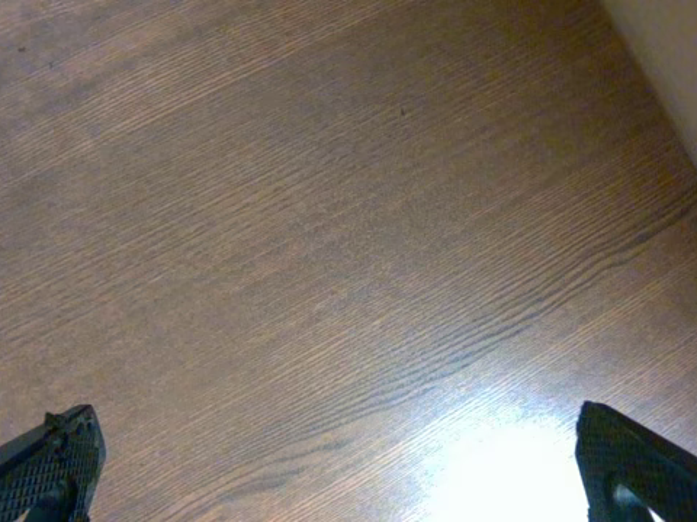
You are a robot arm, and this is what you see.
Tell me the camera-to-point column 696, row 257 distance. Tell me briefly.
In camera coordinates, point column 696, row 257 has a depth of 404 mm.
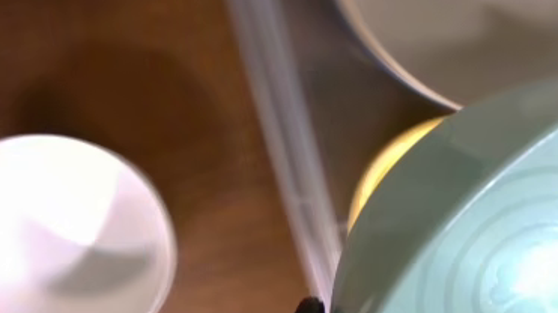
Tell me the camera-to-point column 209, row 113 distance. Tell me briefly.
In camera coordinates, point column 209, row 113 has a depth of 296 mm.
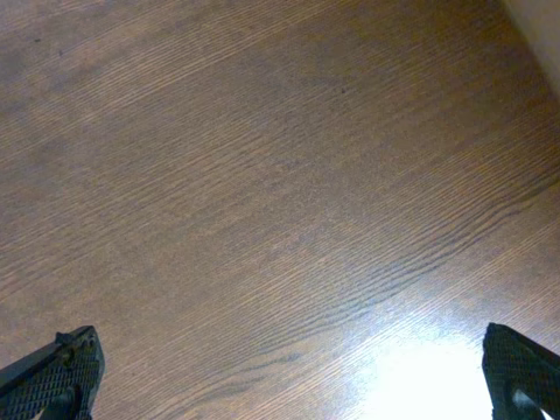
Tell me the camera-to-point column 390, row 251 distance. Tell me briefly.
In camera coordinates, point column 390, row 251 has a depth of 360 mm.
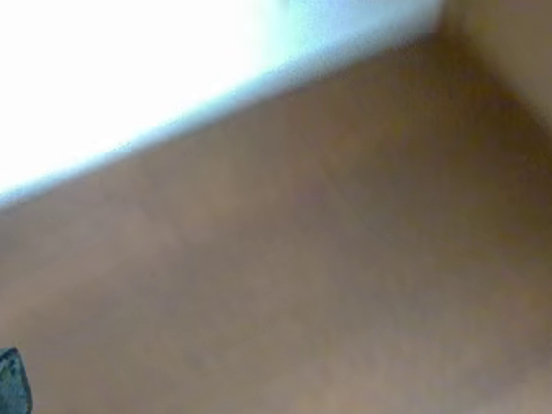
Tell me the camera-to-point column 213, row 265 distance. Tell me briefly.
In camera coordinates, point column 213, row 265 has a depth of 562 mm.
